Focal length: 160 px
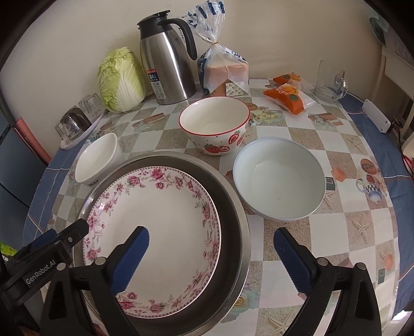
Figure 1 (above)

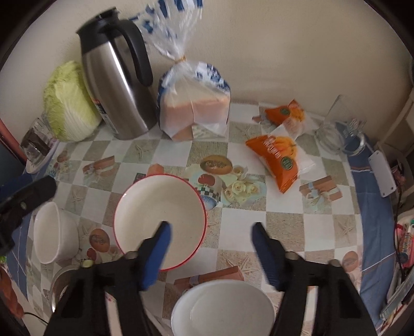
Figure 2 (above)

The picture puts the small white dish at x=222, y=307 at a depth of one hundred fifty-two millimetres.
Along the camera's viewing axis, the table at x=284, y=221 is two hundred twenty millimetres out.
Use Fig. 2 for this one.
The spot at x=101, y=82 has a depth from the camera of one hundred eighty-seven millimetres.
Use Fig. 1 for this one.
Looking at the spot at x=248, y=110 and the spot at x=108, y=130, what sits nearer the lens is the spot at x=248, y=110.
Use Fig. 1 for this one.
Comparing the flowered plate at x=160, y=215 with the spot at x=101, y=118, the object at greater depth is the spot at x=101, y=118.
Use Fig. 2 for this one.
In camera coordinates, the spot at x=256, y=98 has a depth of three hundred forty-two millimetres.
